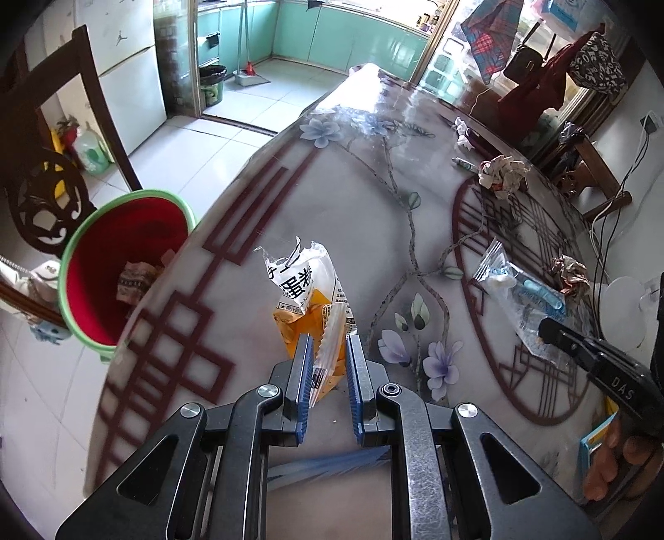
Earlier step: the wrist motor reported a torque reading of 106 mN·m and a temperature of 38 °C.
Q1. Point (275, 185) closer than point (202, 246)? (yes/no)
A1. No.

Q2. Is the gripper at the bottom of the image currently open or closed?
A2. The gripper is open, with a visible gap between its two jaws.

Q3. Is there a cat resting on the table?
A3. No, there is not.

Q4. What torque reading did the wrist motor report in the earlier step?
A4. 106 mN·m

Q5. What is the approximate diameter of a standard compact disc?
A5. A standard compact disc is approximately 12 centimetres in diameter.

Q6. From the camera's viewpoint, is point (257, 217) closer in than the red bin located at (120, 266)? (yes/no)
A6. Yes.

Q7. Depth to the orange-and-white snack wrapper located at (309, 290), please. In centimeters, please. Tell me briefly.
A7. About 13.4 centimeters.

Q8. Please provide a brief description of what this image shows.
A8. A robotic gripper is positioned over a floral-patterned table scattered with used wrappers, with a bin to the left and a tiled kitchen area in the background.

